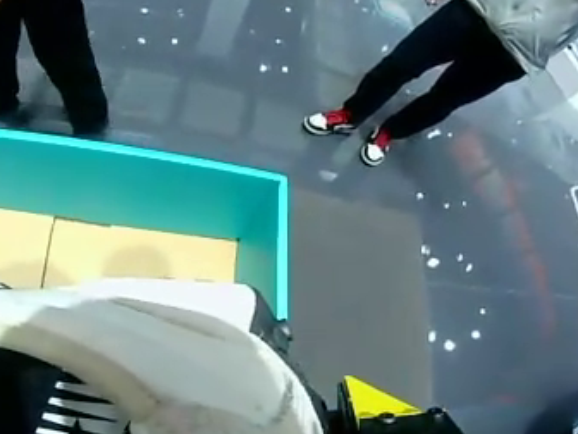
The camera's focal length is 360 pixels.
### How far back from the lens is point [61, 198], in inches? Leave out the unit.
12.1

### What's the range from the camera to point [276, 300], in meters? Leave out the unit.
0.264

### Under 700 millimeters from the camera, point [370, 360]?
yes

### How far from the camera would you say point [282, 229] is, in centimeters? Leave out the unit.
28.6

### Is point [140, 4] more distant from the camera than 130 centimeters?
no

